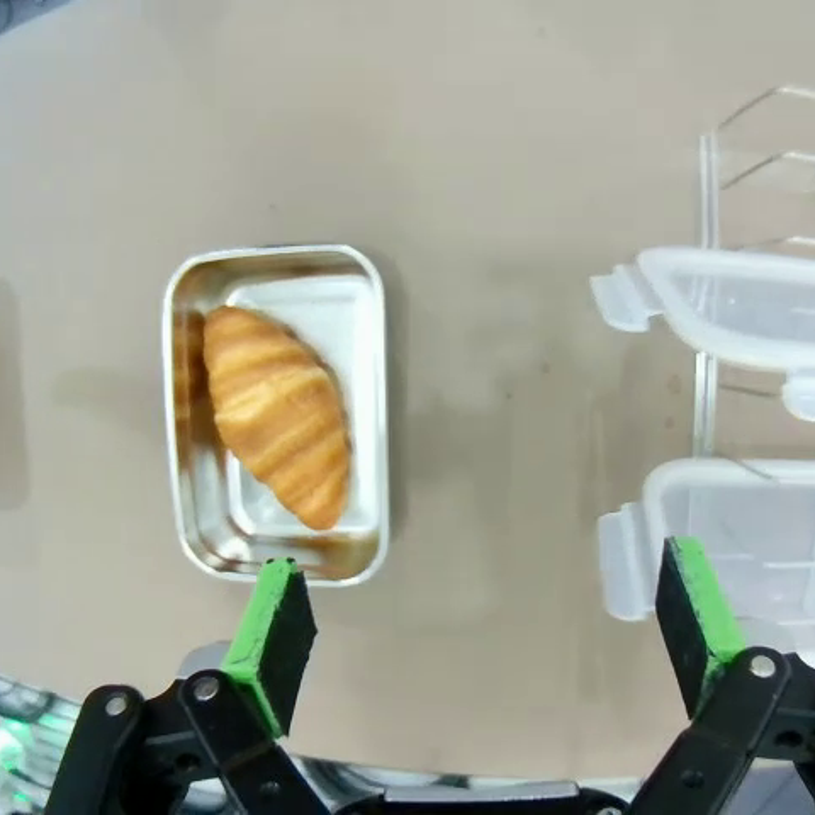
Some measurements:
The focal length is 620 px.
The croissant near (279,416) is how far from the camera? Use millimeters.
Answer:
Roughly 332 millimetres
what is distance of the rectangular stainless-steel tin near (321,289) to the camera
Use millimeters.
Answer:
Roughly 363 millimetres
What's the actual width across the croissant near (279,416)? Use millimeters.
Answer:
Roughly 72 millimetres
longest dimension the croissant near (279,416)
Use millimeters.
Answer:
Roughly 125 millimetres
